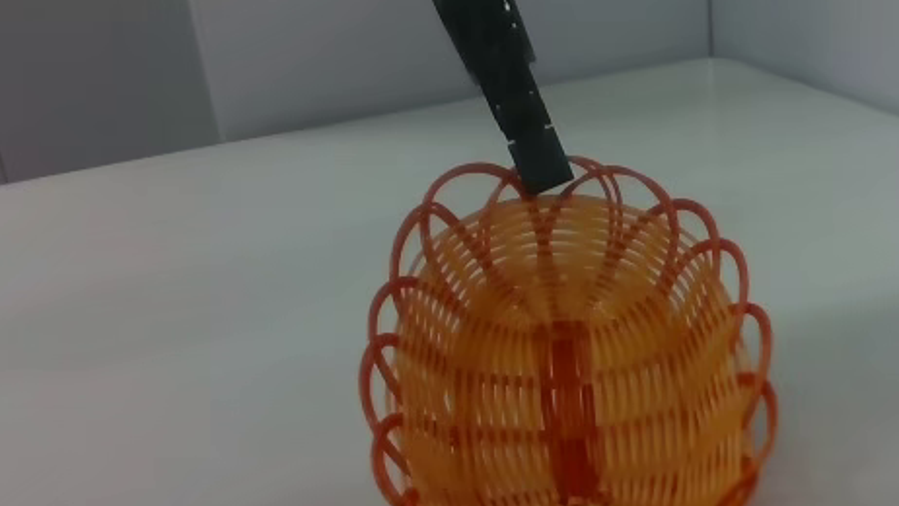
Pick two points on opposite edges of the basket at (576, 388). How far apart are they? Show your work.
Physical size ~ 16.3 cm
Edge pixels: (360, 388), (770, 365)
Size in the image = sqrt((770 - 360)**2 + (388 - 365)**2) = 411 px
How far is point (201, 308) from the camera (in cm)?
57.5
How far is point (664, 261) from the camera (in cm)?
39.2
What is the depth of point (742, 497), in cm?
36.4
